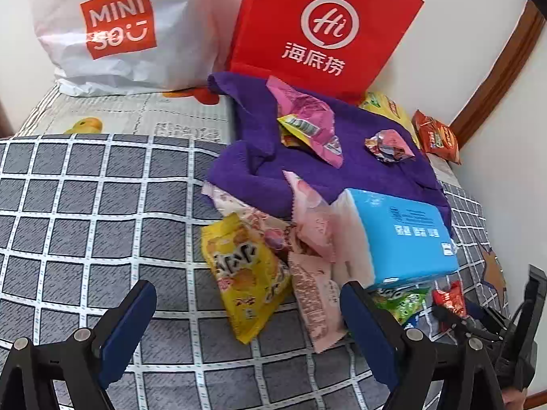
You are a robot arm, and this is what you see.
With the pink packet at pixel column 311, row 298 as the destination, does the purple towel at pixel column 372, row 169 travel closer to the camera or farther from the camera?
Closer.
If the yellow snack packet at pixel column 244, row 274 were pushed to the purple towel at pixel column 372, row 169, would it move closer to the viewer or farther from the viewer?
Farther.
Does moving the grey checked bed cover at pixel column 63, row 217 to where the purple towel at pixel column 372, row 169 is mean moving it farther from the camera or closer to the camera?
Farther.
Is the grey checked bed cover at pixel column 63, row 217 sitting left or right of the pink packet at pixel column 311, row 298 in the photo?
Left.
In the frame, which way do you look from the grey checked bed cover at pixel column 63, row 217 to find the red paper bag at pixel column 324, row 18: down or up?
Up.
Horizontally in the photo, is the path from the grey checked bed cover at pixel column 63, row 217 to the red paper bag at pixel column 324, row 18 to the right or to the left?
Right.
